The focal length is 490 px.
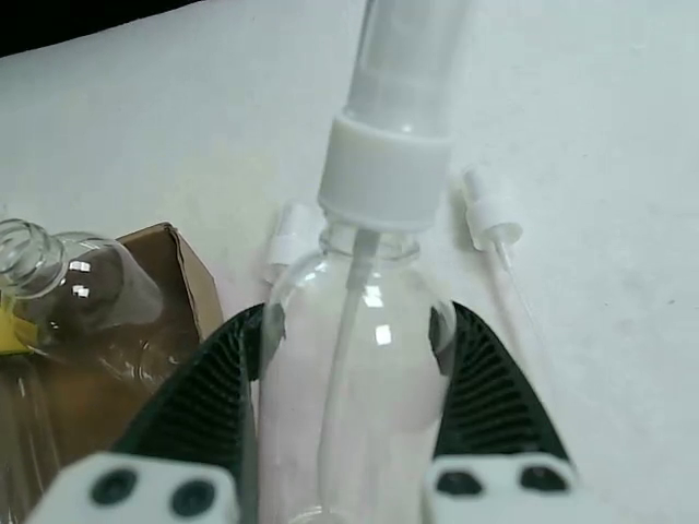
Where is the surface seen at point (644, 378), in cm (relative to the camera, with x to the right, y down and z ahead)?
(12.1, 4.9, 21.1)

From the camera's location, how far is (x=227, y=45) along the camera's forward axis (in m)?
0.367

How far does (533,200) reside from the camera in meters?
0.265

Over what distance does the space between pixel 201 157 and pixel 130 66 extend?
4.71 inches

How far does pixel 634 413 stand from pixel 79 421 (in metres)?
0.241

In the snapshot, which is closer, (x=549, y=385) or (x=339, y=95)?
(x=549, y=385)

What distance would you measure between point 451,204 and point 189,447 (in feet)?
0.688

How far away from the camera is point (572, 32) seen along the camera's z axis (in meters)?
0.337

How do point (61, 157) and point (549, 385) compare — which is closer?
point (549, 385)

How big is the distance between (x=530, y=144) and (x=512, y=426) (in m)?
0.231

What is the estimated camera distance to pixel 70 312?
0.517ft

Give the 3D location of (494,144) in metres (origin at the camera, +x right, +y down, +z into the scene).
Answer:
(0.079, -0.069, 0.290)

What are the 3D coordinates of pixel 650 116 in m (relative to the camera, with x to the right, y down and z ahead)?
(0.169, -0.085, 0.288)

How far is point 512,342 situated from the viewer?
225 mm

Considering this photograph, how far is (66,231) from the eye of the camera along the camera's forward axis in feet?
0.957

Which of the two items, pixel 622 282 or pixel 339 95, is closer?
pixel 622 282

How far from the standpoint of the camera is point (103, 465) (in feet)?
0.252

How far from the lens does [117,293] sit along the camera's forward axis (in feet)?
0.555

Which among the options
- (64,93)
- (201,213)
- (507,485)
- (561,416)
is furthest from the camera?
(64,93)

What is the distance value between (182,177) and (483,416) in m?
0.262

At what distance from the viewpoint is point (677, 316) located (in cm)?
22.3

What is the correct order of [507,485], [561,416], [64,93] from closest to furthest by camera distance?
[507,485] → [561,416] → [64,93]

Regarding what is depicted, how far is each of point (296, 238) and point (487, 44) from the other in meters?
0.203
